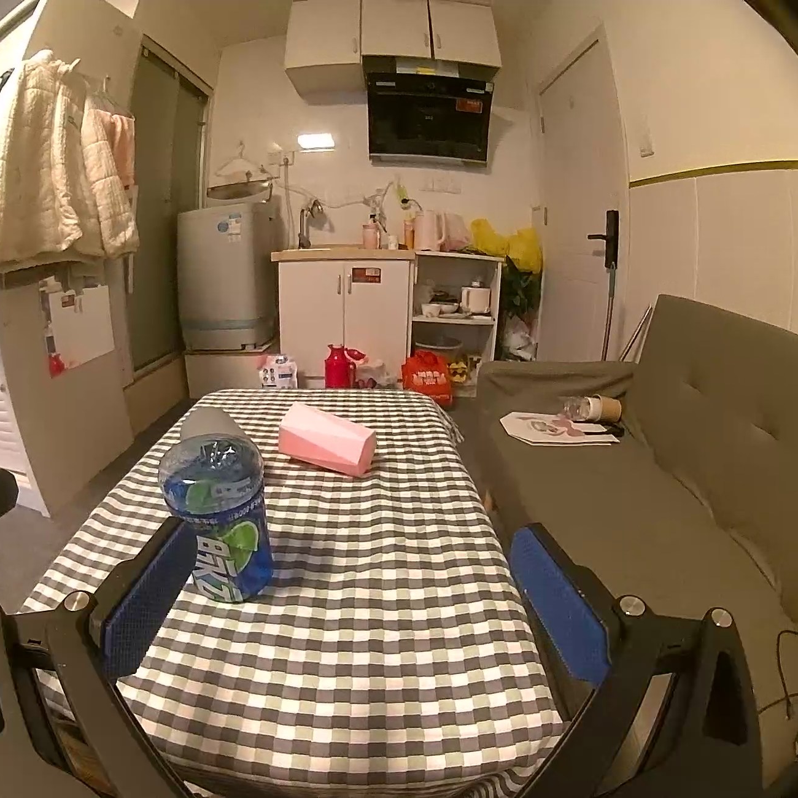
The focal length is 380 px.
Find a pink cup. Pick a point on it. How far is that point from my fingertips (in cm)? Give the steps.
Where the fingertips would meet: at (359, 516), depth ≈ 12.9 cm
Pink cup: at (326, 439), depth ≈ 39.6 cm
Ahead = object depth - fingertip depth = 39.6 - 12.9 = 26.7 cm
Right of the fingertips ≈ -3.2 cm
Down from the fingertips ≈ -0.7 cm
Straight-line distance = √(ahead² + right² + down²) = √(26.7² + (-3.2)² + (-0.7)²) = 26.9 cm
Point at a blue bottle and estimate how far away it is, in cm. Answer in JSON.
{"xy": [220, 519], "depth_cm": 21.4}
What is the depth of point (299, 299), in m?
1.95
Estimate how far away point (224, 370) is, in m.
2.00
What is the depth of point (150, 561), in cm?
7.7
